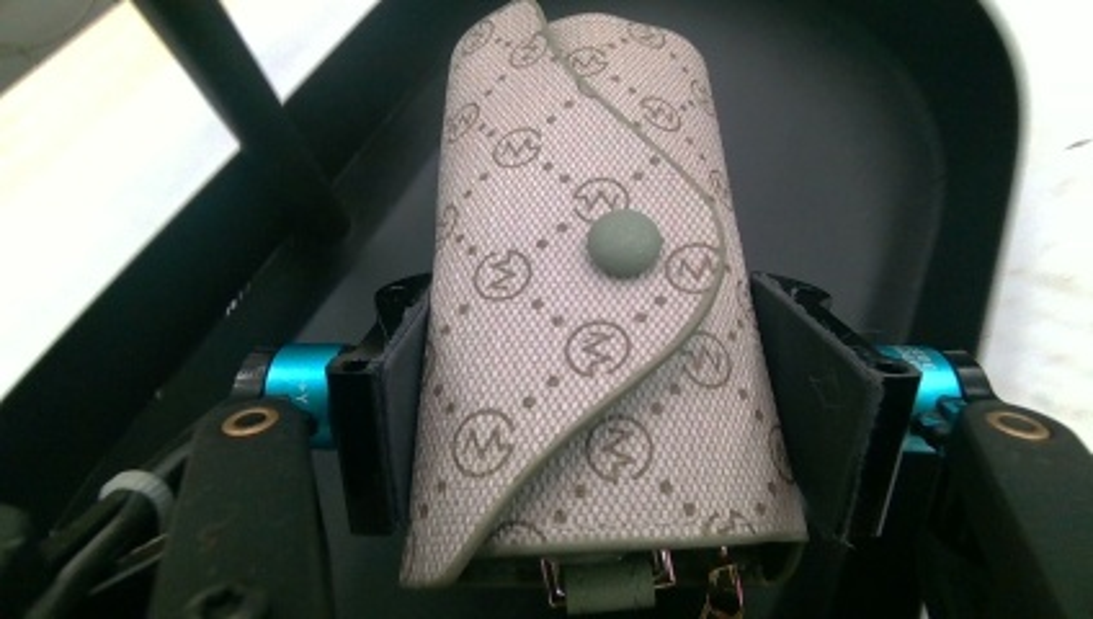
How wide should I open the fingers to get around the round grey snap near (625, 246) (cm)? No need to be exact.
1cm
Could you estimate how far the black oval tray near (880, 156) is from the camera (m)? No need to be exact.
0.15m
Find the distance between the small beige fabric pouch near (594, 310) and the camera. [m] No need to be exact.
0.08m
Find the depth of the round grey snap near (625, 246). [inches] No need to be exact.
3in
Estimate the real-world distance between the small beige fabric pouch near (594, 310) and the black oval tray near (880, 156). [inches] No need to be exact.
5in
